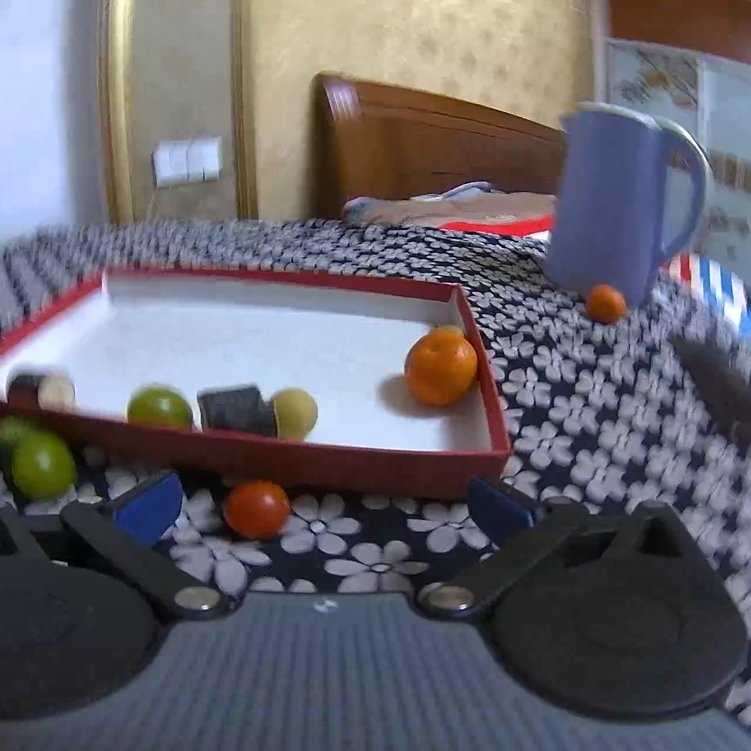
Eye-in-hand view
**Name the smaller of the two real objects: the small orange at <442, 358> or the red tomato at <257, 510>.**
The red tomato

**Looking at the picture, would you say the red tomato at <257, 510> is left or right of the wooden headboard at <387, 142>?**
Left

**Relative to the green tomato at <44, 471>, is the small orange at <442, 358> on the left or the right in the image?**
Right

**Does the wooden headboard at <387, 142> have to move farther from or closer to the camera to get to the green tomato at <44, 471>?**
Closer

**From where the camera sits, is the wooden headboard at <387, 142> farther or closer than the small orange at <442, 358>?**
Farther

